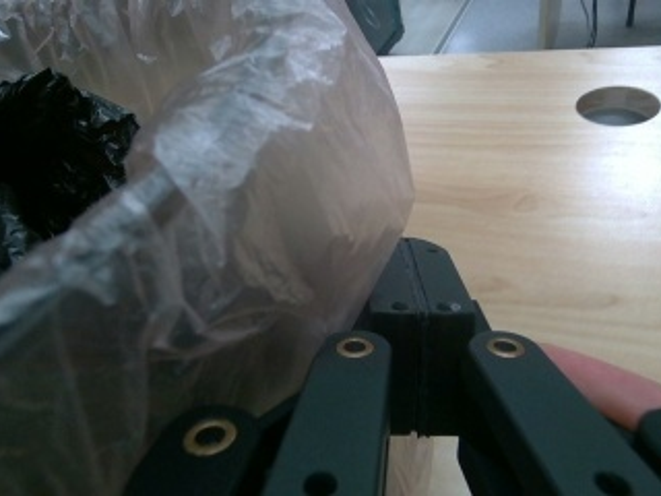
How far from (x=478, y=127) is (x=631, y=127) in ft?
0.308

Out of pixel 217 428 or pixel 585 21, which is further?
pixel 585 21

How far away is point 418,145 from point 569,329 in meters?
0.166

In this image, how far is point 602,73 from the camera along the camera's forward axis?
0.312m

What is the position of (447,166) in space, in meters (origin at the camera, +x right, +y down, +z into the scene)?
(0.075, -0.052, 0.283)

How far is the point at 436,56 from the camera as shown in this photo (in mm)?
393

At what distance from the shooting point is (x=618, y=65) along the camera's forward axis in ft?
1.027

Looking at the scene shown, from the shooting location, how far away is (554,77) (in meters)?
0.323

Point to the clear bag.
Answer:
(230, 207)

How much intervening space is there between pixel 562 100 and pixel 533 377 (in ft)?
0.988

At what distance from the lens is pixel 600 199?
0.756 feet

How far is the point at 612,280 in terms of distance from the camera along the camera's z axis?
196 mm

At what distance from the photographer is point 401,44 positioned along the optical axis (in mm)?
1924

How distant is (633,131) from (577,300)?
139 millimetres

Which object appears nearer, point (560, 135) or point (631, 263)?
point (631, 263)

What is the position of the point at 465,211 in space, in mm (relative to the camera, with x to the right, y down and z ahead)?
(77, -21, 251)

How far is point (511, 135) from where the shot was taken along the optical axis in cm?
28.8

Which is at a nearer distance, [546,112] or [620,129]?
[620,129]
